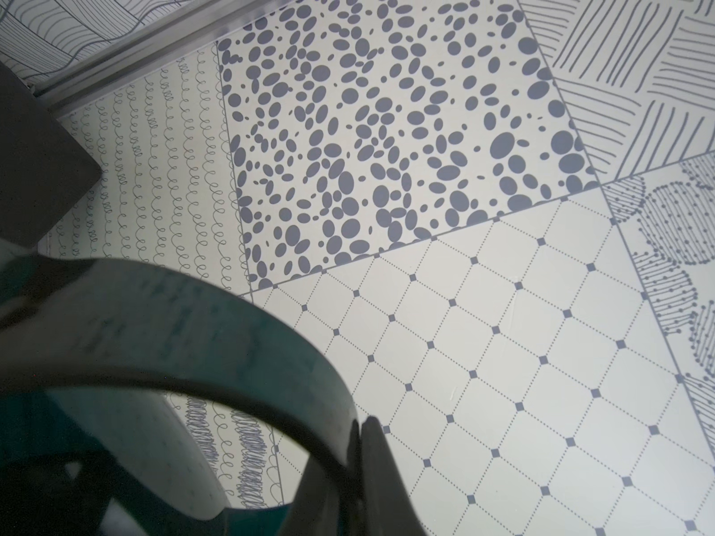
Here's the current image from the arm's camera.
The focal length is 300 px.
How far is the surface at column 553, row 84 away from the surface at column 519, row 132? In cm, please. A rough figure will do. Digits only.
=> 5
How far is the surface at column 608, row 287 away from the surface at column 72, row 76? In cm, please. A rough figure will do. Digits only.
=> 67
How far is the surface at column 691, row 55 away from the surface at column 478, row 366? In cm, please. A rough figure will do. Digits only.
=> 30
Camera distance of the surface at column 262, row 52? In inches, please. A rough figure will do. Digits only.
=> 14
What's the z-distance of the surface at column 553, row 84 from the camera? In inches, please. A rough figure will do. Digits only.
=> 11
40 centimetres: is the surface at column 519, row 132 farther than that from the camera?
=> No
